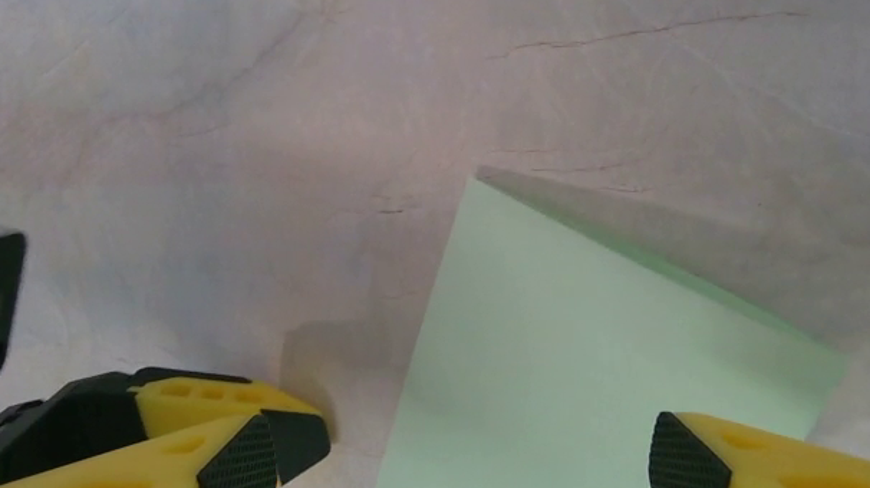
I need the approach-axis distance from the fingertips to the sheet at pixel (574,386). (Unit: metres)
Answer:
0.045m along the approach axis.
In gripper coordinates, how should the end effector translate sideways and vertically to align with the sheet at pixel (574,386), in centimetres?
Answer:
It's 3.0cm right and 2.8cm down in the gripper's frame.
